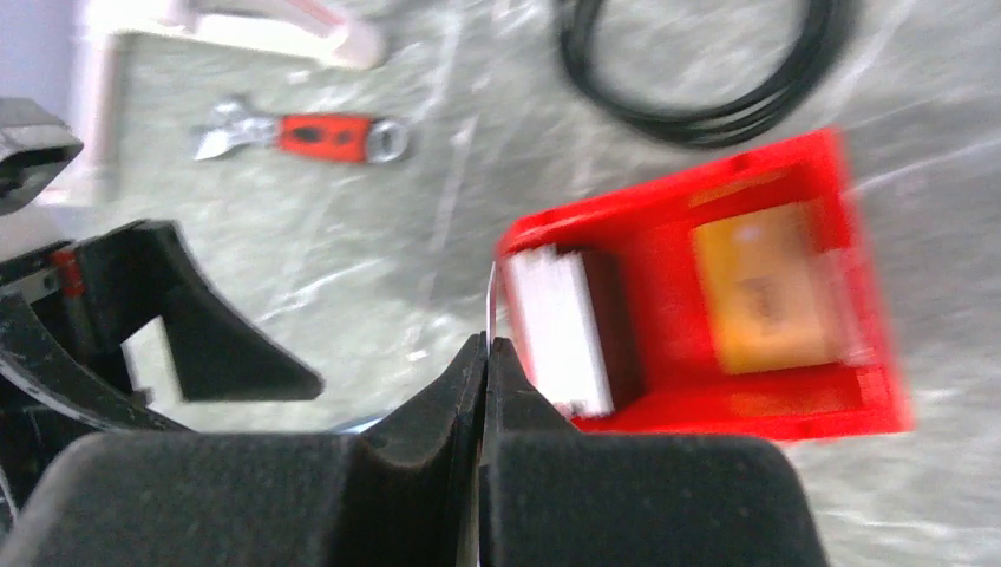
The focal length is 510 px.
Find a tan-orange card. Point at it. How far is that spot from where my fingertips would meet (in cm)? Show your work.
Where the fingertips would meet: pixel (489, 345), depth ≈ 14.9 cm
Tan-orange card: pixel (770, 304), depth ≈ 27.3 cm
Ahead = object depth - fingertip depth = 27.3 - 14.9 = 12.4 cm
Right of the fingertips ≈ 14.5 cm
Down from the fingertips ≈ -0.6 cm
Straight-line distance = √(ahead² + right² + down²) = √(12.4² + 14.5² + (-0.6)²) = 19.1 cm
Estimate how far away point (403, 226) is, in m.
0.384
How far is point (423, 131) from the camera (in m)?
0.375
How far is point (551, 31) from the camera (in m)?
0.329
